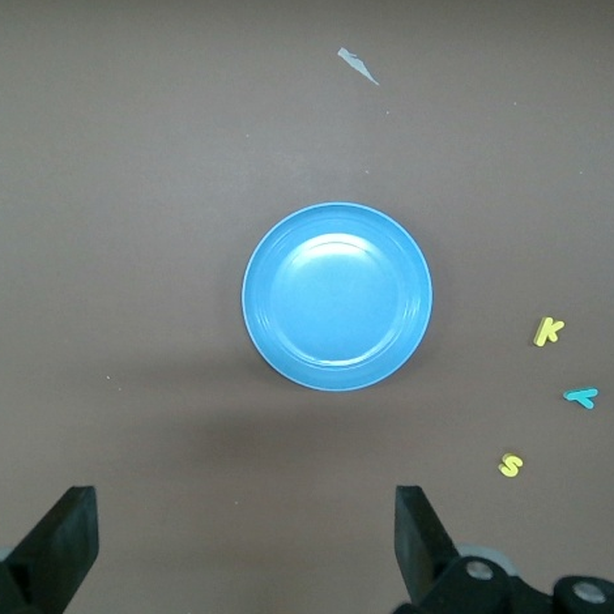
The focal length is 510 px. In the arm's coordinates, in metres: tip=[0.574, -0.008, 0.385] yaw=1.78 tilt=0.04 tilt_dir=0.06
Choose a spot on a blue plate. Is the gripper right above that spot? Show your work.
Blue plate: at (337, 286)
Where the gripper would land: (272, 319)
Gap right in the picture: about 0.071 m
Gap up in the picture: about 0.034 m
Picture right, in the arm's axes = (cos(yaw), sin(yaw)) = (cos(1.78), sin(1.78)) = (-0.208, 0.978)
Picture up, in the arm's axes = (-sin(yaw), cos(yaw)) = (-0.978, -0.208)
Move = gap right * picture right + gap up * picture up = 0.071 * (-0.208, 0.978) + 0.034 * (-0.978, -0.208) = (-0.048, 0.062) m
New position = tip + move = (0.574, -0.008) + (-0.048, 0.062) = (0.526, 0.054) m
Length of the move = sqrt((-0.048)^2 + 0.062^2) = 0.078 m
Lined up (within 0.02 m)? 0.078 >= 0.02, so no
